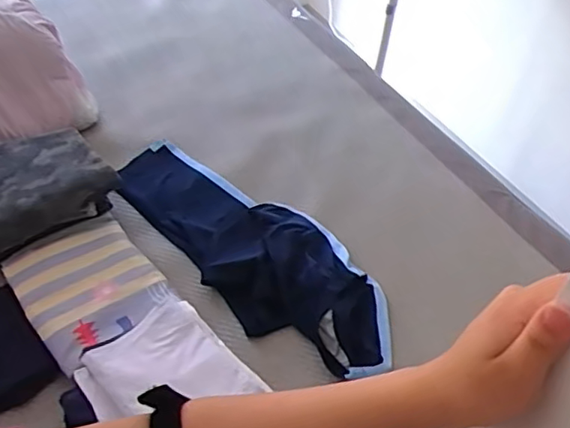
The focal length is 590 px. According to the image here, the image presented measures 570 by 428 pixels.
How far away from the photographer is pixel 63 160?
126.1 cm

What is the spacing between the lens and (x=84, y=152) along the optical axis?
1.270 m

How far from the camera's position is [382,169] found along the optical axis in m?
1.607

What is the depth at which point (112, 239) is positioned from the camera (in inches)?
50.08

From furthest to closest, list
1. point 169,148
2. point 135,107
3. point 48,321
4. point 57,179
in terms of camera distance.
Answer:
point 135,107, point 169,148, point 57,179, point 48,321

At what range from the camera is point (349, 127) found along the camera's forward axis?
1659 mm

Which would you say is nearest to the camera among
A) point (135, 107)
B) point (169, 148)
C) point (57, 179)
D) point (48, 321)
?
point (48, 321)

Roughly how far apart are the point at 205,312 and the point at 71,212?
1.133ft

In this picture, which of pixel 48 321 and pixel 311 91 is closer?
pixel 48 321

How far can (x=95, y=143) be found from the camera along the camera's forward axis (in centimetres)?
156.5

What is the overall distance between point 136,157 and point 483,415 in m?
1.285

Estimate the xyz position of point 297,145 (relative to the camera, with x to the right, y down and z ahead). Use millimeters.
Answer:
(34, -186, 1608)

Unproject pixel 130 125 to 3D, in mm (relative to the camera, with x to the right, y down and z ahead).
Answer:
(-437, -252, 1679)

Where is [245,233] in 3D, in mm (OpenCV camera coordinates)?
(-88, 44, 1323)

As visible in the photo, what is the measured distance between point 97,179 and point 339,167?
656mm

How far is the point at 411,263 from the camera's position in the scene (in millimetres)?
1674

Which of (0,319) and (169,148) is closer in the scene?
(0,319)

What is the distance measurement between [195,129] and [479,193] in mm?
775

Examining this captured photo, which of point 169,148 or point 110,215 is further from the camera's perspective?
point 169,148

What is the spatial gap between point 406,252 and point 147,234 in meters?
0.731

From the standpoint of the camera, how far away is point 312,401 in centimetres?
37.7

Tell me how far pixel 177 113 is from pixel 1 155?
514 mm

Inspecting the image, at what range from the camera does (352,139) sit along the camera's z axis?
5.375 ft
